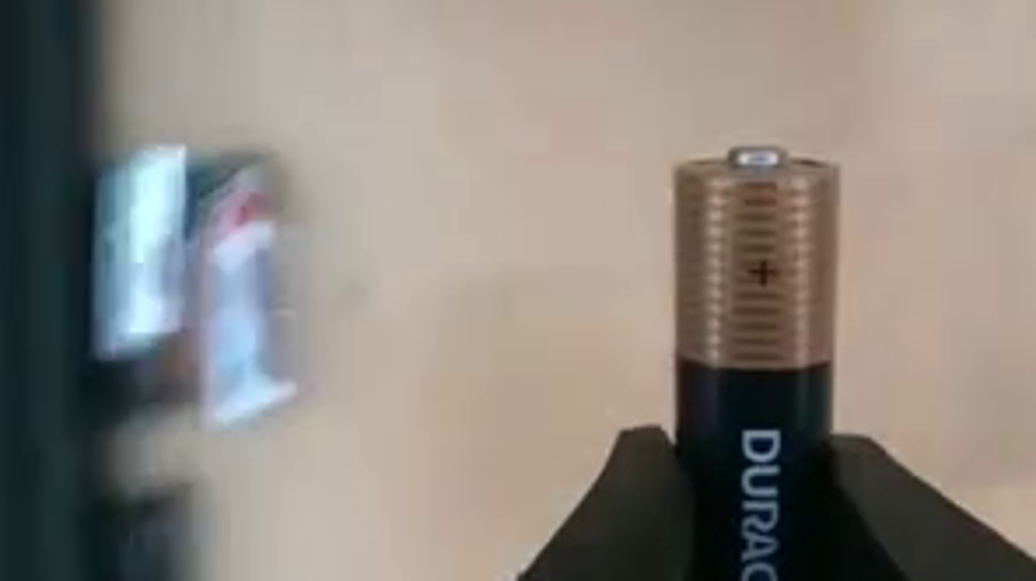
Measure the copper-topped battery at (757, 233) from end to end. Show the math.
True size ≈ 1.6 cm
Edge pixels: (757, 148), (757, 369)
Size in the image = 369 − 148 = 221 px
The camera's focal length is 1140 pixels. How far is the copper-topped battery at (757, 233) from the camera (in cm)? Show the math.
Depth = focal length × true size / size in the image = 1140 × 1.6 / 221 = 8.3 cm
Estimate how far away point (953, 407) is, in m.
0.223
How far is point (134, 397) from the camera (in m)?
0.208
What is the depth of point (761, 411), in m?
0.086
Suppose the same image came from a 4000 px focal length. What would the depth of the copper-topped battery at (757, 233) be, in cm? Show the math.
Depth = focal length × true size / size in the image = 4000 × 1.6 / 221 = 29.0 cm
